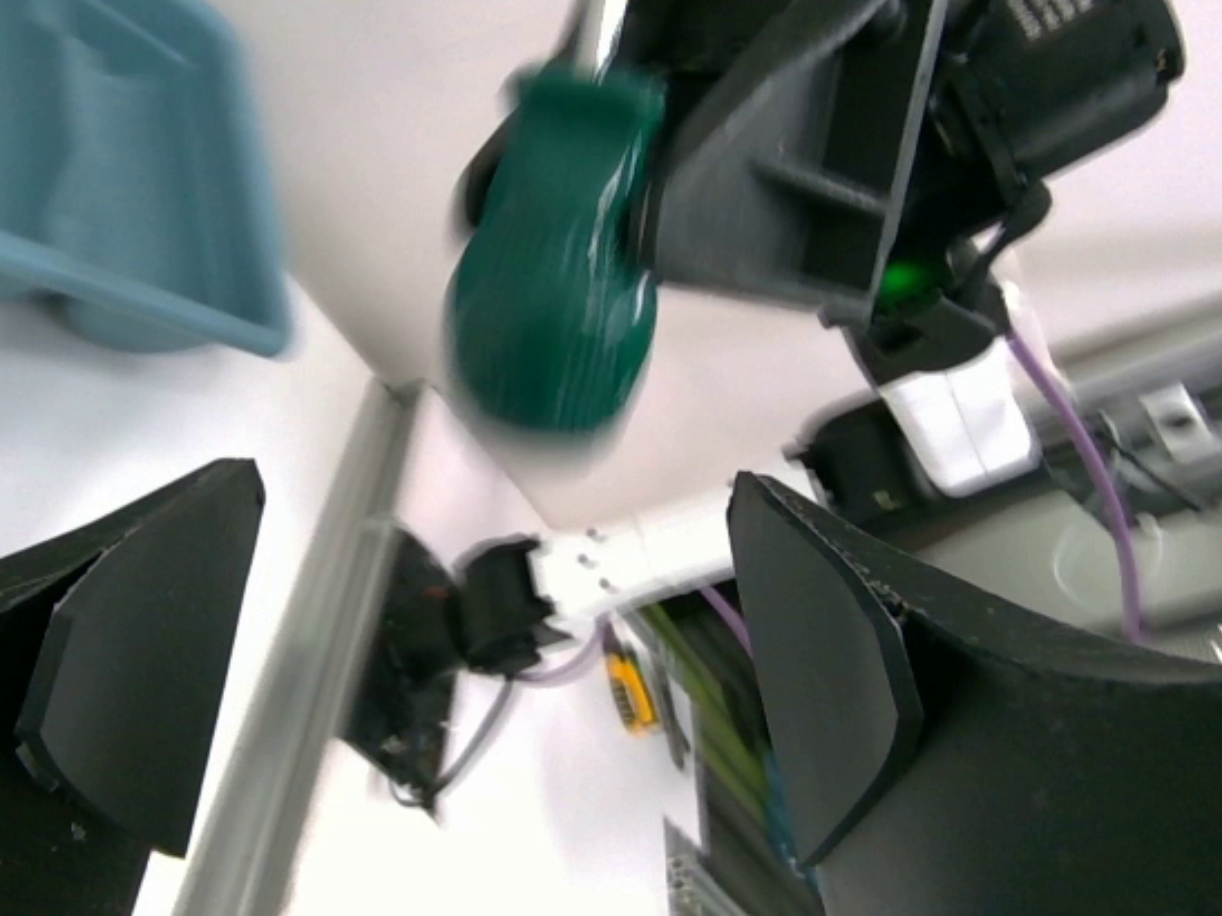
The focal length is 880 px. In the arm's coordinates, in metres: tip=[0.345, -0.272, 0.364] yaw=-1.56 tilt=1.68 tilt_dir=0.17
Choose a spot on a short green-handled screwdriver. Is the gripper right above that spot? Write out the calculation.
Short green-handled screwdriver: at (550, 300)
Going straight down, the gripper lands: left of the image
Gap right in the image: about -0.015 m, after correcting for the viewing angle (in raw pixels, the point is right of the landing spot)
Gap up in the image: about 0.017 m
Image right, in the arm's axes = (cos(yaw), sin(yaw)) = (cos(-1.56), sin(-1.56)) = (0.011, -1.000)
Image up, in the arm's axes = (-sin(yaw), cos(yaw)) = (1.000, 0.011)
Move = gap right * image right + gap up * image up = -0.015 * (0.011, -1.000) + 0.017 * (1.000, 0.011) = (0.017, 0.015) m
Target = tip + move = (0.345, -0.272) + (0.017, 0.015) = (0.362, -0.257) m
Distance to move = sqrt(0.017^2 + 0.015^2) = 0.023 m
Lined up (within 0.02 m)? 0.023 >= 0.02, so no
